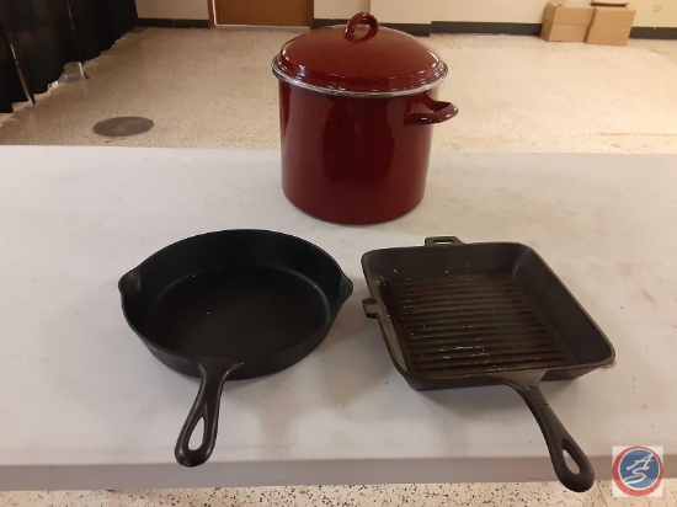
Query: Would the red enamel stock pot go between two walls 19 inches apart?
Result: yes
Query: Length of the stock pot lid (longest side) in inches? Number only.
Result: 9.8
